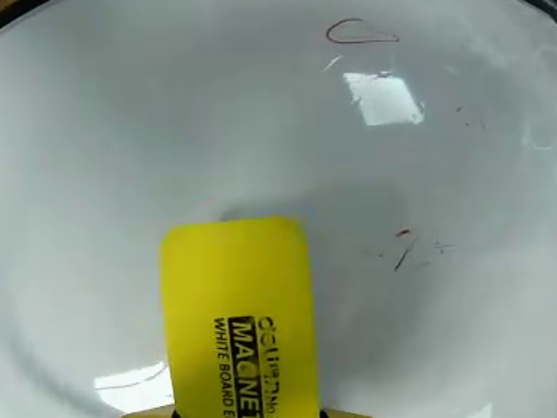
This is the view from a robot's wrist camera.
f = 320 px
Hey, which is nearer the camera, the yellow eraser seen at [236, 357] or the point at [87, 193]?
Answer:
The yellow eraser seen at [236, 357]
How much farther off is the point at [132, 211] than the point at [176, 314]?
Answer:
59 mm
Which has the lower depth value, the point at [217, 163] or the point at [483, 139]?
Answer:
The point at [217, 163]
I need to know which is nearer the camera, the point at [15, 353] or the point at [163, 72].
Answer:
The point at [15, 353]
Work out how far the point at [483, 139] is from the yellow eraser seen at [236, 357].
Answer:
211 mm
